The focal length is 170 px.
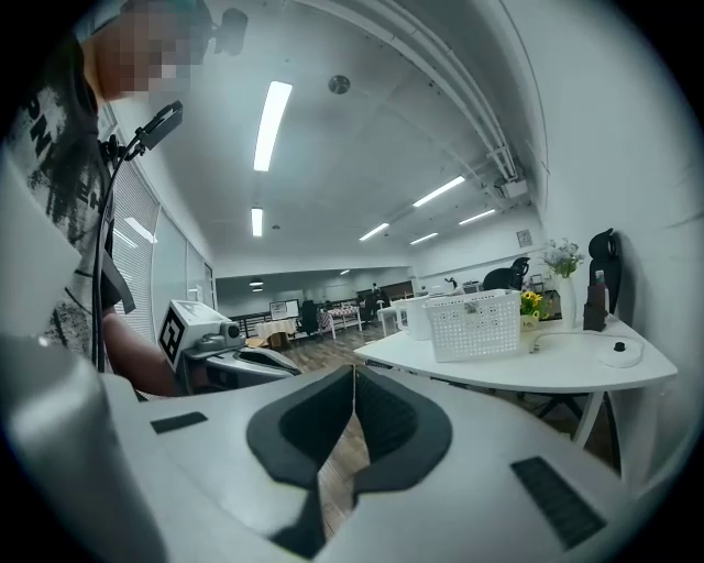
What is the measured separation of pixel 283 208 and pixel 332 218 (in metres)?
1.587

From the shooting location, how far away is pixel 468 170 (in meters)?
3.228

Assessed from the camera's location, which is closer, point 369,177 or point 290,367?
point 290,367

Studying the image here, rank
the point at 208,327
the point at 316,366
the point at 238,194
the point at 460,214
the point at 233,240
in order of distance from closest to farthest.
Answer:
the point at 208,327 < the point at 316,366 < the point at 238,194 < the point at 233,240 < the point at 460,214

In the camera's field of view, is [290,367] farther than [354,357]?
No

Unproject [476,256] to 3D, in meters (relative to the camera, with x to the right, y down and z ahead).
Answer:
(4.632, -1.030, 5.417)

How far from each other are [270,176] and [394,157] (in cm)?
260.5

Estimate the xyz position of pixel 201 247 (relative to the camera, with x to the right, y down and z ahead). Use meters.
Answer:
(-3.383, -0.803, 2.903)

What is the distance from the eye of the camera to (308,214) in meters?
4.670

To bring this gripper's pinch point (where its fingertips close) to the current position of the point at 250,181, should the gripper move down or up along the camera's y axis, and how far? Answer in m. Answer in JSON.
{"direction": "up", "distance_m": 2.200}

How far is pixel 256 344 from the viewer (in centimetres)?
160.2

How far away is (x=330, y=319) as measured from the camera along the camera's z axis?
4454 mm

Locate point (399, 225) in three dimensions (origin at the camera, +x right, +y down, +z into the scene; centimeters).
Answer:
(173.7, -220.1, 600.0)

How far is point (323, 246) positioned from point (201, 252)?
3.700m

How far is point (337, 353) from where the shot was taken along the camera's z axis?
324.7cm

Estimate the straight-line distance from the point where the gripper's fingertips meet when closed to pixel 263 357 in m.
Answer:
0.142

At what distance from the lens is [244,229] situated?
14.318 feet

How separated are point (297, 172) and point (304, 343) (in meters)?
4.208

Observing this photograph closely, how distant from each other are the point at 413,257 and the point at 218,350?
271.20 inches

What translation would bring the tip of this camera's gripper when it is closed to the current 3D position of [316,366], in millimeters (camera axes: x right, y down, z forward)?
(-649, 1387, 2581)

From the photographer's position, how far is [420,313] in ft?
2.834

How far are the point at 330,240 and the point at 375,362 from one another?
18.218 feet

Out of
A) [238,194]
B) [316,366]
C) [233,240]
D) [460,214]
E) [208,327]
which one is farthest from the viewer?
[460,214]

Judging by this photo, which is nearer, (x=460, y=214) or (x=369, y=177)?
(x=369, y=177)

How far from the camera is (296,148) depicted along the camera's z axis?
7.845 feet

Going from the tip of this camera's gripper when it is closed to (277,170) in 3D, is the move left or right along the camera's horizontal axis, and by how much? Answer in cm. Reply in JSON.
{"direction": "left", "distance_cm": 152.3}

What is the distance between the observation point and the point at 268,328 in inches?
142.72
